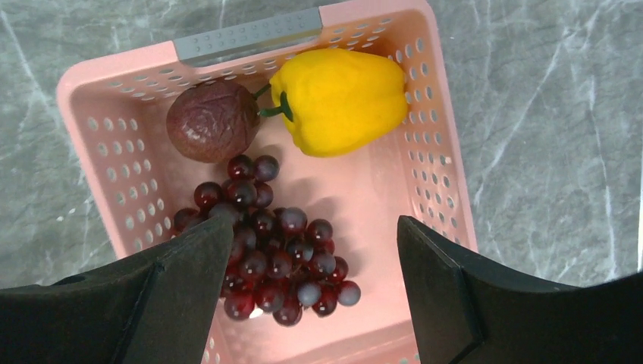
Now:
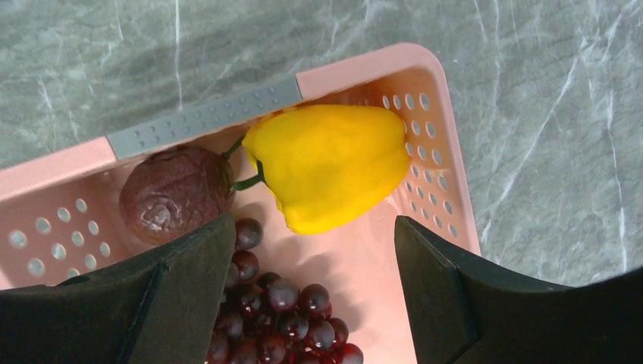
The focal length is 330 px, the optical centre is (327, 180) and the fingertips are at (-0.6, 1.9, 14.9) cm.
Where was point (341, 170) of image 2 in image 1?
[350, 98]
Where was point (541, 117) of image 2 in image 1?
[529, 93]
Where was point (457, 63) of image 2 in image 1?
[454, 39]
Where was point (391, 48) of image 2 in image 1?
out of view
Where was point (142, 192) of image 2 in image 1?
[188, 104]
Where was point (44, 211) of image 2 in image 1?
[110, 113]
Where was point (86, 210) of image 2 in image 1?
[136, 129]
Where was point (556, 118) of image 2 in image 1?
[543, 96]
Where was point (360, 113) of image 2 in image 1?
[368, 56]
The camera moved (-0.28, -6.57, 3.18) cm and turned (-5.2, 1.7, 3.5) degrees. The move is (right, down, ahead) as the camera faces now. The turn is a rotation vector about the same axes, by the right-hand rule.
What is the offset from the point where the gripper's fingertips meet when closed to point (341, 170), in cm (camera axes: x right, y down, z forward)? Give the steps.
Same point in image 1: (350, 98)
Lens distortion: small
Corrected for the turn = (350, 98) rotated by (5.2, -1.7, -3.5) degrees = (335, 65)
Disparity in y = 65 - 170 = -105 px
Pixels from centre = 65 - 180 = -115 px
Depth = (focal length * move down - pixels from centre * move ahead) / disparity = (330 * (-6.57) - (-115) * 3.18) / (-105) = (-2168.1 - (-365.7)) / (-105) = -1802.4 / (-105) = 17.2 cm
Right of the camera = (x - centre x) * depth / focal length = (341 - 327) * 17.2 / 330 = 0.7 cm
Down from the camera = (y - centre y) * depth / focal length = (170 - 180) * 17.2 / 330 = -0.5 cm
Offset = (right, down, depth) - fingertips = (0.7, -0.5, 17.2) - (-0.6, 1.9, 14.9) = (1.3, -2.4, 2.3) cm
Between the fingers? no
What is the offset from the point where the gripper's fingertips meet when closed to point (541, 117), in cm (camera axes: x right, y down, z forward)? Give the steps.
Same point in image 1: (529, 93)
Lens distortion: small
Corrected for the turn = (529, 93) rotated by (5.2, -1.7, -3.5) degrees = (515, 50)
Disparity in y = 50 - 117 = -67 px
Pixels from centre = 50 - 180 = -130 px
Depth = (focal length * move down - pixels from centre * move ahead) / disparity = (330 * (-6.57) - (-130) * 3.18) / (-67) = (-2168.1 - (-413.4)) / (-67) = -1754.7 / (-67) = 26.2 cm
Right of the camera ~ 17.2 cm
Down from the camera ~ -5.1 cm
Offset = (right, down, depth) - fingertips = (17.2, -5.1, 26.2) - (-0.6, 1.9, 14.9) = (17.8, -7.0, 11.3) cm
Between the fingers? no
